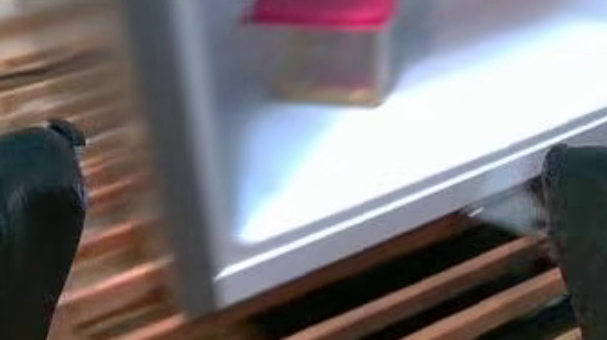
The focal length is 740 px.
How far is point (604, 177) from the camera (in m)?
0.09
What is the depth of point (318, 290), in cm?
43.7
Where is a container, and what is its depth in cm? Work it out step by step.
Position in the image: (324, 40)
Edge pixels: (244, 44), (389, 44)
Span in pixels = 389 - 244 = 145 px
True span ≈ 9.9 cm
Distance from the camera = focal length · true span / span in pixels = 740 · 9.9 / 145 = 50.5 cm
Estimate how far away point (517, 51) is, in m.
0.56
